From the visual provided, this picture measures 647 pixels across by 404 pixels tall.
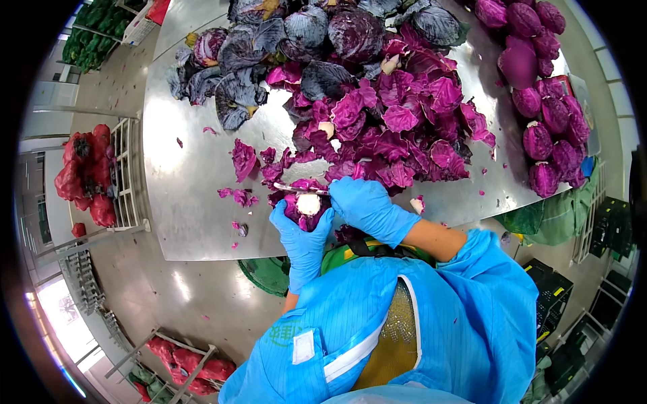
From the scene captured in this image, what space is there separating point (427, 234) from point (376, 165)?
168mm

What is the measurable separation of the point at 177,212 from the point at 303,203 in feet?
1.387

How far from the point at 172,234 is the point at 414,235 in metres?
0.647

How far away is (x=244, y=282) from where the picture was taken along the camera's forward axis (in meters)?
1.401

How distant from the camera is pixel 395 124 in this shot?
0.356 meters

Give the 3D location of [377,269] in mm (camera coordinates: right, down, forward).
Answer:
(64, 96, 260)

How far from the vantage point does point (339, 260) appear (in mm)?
398

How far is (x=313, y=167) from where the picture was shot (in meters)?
0.434

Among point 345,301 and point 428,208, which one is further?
point 428,208

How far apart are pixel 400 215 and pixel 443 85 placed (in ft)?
0.964

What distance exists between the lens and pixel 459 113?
13.38 inches

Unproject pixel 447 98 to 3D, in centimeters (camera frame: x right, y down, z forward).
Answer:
(23.9, -20.2, 33.3)

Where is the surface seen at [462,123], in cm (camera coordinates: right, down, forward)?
(27.2, -15.3, 34.1)

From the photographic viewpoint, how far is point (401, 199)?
16.65 inches

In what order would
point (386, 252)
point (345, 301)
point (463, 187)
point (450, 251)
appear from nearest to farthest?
point (345, 301) < point (450, 251) < point (386, 252) < point (463, 187)

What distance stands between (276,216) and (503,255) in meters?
0.376

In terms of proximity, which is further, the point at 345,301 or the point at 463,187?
the point at 463,187

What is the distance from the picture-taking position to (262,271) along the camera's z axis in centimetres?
134.3

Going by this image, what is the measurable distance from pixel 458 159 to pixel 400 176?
138 mm

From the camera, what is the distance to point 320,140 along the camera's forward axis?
1.336 feet

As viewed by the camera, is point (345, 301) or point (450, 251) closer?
point (345, 301)

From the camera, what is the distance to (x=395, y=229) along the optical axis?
307mm

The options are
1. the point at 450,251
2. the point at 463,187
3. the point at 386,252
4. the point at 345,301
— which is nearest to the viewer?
the point at 345,301
